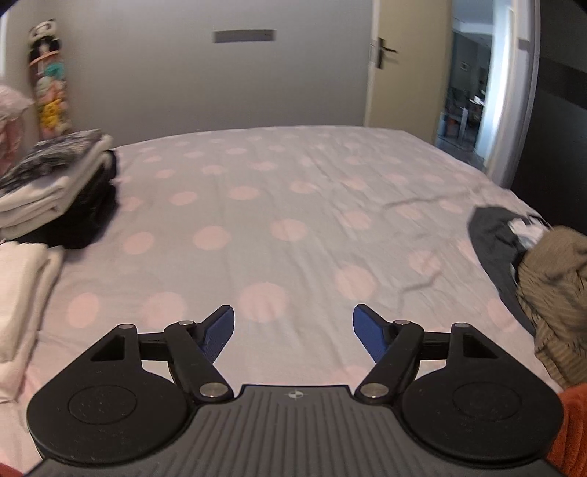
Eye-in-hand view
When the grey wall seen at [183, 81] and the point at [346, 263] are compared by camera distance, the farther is the grey wall seen at [183, 81].
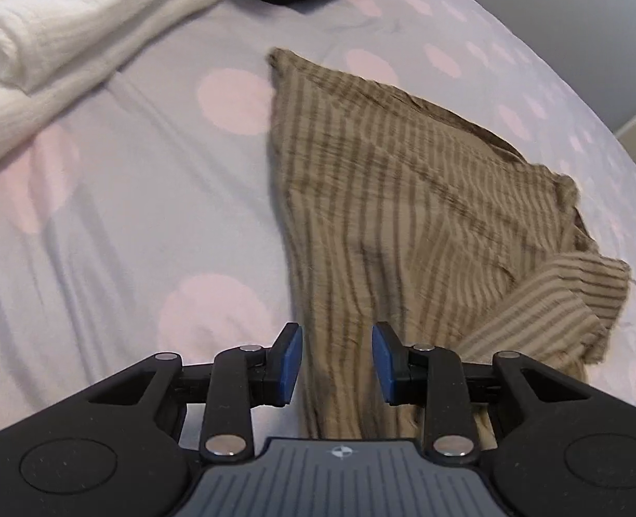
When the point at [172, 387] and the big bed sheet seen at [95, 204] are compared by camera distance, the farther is the big bed sheet seen at [95, 204].
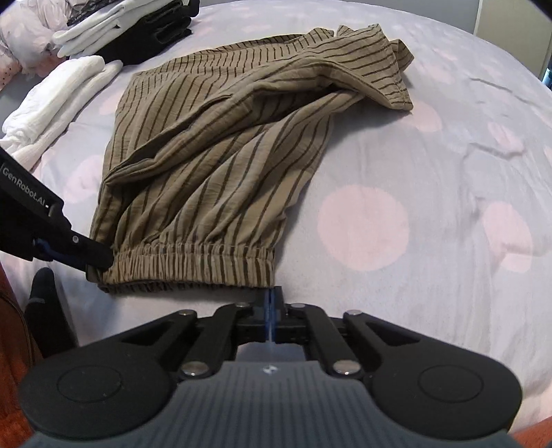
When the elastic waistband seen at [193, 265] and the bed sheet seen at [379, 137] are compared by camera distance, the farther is the bed sheet.
